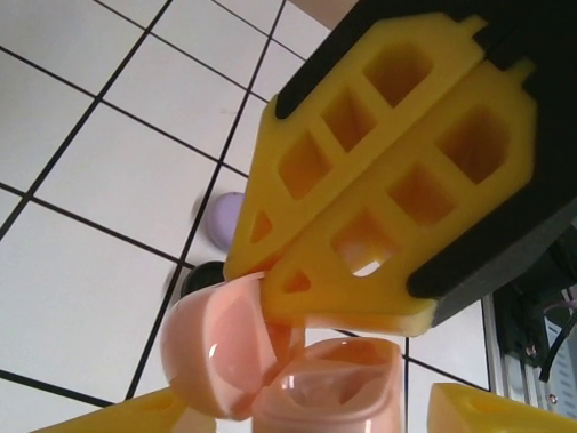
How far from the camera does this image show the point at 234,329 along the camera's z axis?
7.3 centimetres

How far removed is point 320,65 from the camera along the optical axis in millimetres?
87

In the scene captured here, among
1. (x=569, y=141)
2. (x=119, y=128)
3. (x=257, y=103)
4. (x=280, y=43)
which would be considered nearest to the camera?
(x=569, y=141)

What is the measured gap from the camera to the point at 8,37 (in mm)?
337

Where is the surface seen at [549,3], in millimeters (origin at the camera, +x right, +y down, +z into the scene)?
(40, -32, 68)

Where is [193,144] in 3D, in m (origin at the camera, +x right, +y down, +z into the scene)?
(-0.076, -0.057, 0.371)

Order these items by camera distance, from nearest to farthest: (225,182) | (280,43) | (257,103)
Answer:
(225,182) < (257,103) < (280,43)

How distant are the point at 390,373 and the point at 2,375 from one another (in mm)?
233

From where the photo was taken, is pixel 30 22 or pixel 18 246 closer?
pixel 18 246

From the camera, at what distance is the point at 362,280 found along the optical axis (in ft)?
0.249

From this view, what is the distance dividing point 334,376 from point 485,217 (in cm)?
3.5

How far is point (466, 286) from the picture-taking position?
7.1cm

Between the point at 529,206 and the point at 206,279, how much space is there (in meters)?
0.250

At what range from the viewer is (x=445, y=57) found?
0.242 feet

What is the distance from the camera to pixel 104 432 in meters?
0.069

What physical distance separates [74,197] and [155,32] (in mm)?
191

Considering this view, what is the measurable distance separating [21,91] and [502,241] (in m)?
0.343

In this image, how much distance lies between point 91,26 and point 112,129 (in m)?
0.103

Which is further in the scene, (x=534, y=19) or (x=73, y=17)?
(x=73, y=17)

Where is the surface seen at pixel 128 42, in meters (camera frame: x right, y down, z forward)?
(-0.133, -0.145, 0.392)

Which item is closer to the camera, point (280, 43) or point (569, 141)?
point (569, 141)

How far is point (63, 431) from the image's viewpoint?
0.070 meters

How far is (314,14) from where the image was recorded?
0.586 m
